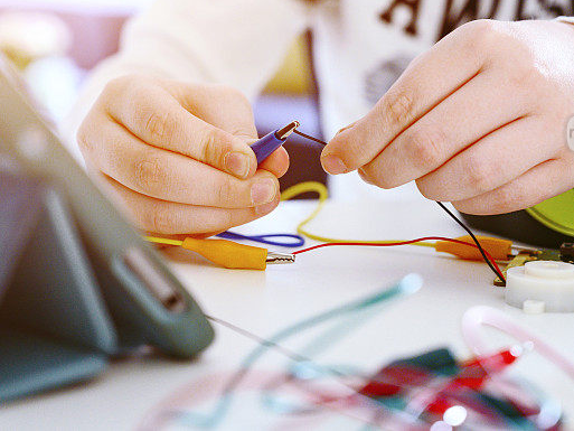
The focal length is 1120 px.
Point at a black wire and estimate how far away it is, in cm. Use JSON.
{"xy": [442, 205], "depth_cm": 46.7}
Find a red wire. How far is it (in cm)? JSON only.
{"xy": [382, 245], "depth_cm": 47.8}
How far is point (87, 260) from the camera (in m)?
0.317
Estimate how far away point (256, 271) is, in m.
0.429
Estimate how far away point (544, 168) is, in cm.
43.8
